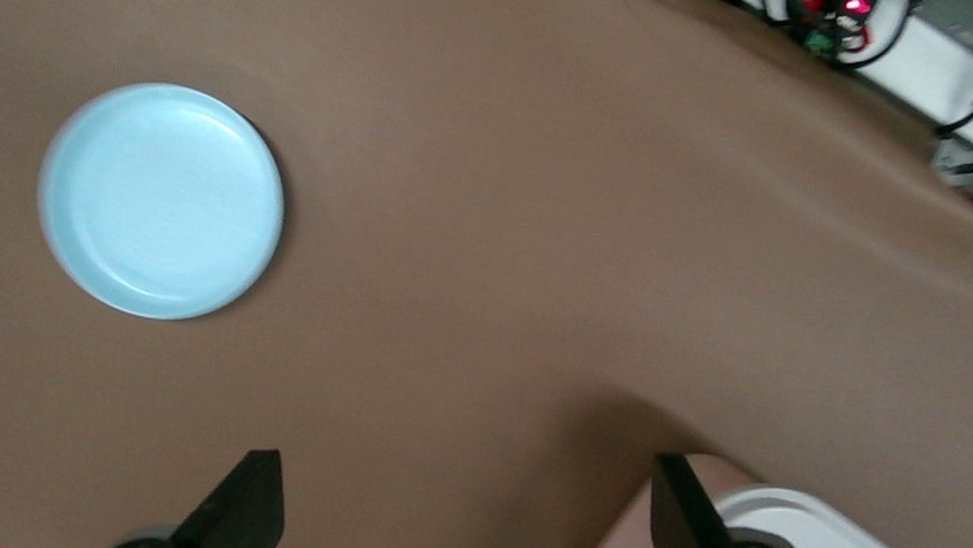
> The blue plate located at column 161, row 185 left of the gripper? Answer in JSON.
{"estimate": true}
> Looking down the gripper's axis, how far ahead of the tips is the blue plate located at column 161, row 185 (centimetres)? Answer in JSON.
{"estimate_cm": 34.7}
